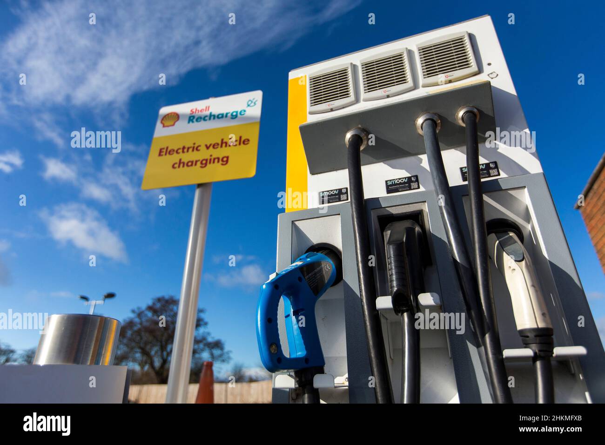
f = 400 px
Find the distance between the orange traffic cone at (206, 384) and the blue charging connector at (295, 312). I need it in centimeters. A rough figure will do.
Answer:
around 326 centimeters
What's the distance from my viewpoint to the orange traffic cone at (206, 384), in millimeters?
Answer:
around 3879 millimeters
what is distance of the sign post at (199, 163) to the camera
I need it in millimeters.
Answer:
around 1896 millimeters
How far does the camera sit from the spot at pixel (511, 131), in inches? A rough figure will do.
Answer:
around 53 inches
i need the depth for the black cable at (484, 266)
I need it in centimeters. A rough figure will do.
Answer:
around 95 centimeters
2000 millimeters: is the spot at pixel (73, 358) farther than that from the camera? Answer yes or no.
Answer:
no
